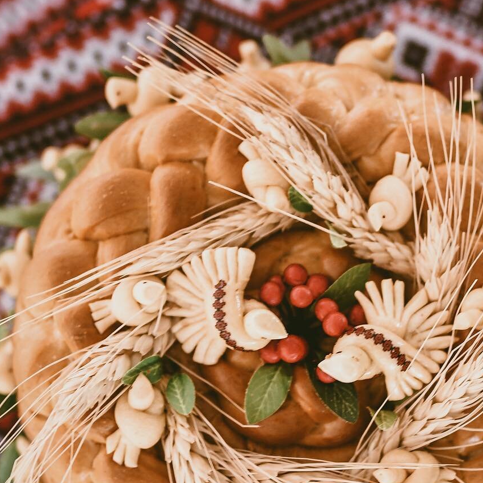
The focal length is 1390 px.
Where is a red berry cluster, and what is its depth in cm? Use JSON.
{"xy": [301, 301], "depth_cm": 63.3}
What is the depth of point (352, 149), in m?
0.658
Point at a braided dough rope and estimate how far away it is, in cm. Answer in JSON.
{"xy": [181, 193], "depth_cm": 64.6}
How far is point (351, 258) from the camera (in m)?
0.656
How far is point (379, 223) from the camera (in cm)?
63.1
